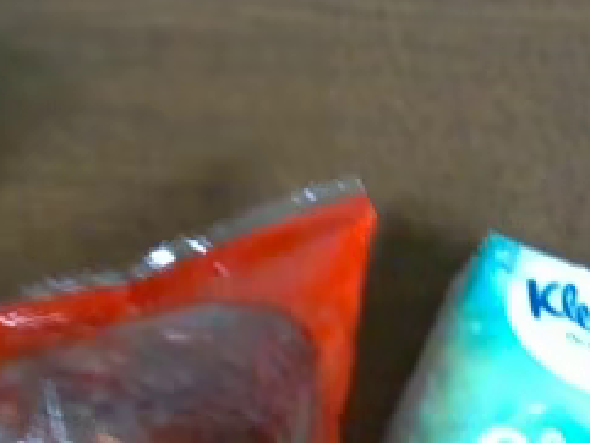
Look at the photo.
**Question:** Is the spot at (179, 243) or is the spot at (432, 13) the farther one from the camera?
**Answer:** the spot at (432, 13)

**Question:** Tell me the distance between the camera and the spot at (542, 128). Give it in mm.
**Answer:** roughly 205 millimetres

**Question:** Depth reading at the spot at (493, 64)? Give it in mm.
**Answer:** roughly 213 millimetres

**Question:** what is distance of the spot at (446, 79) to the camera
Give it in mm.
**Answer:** roughly 211 millimetres

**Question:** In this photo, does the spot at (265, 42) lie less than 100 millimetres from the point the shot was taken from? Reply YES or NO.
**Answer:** NO

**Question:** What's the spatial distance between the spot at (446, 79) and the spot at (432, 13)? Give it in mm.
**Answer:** roughly 21 millimetres

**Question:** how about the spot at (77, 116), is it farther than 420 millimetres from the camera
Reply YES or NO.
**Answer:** NO

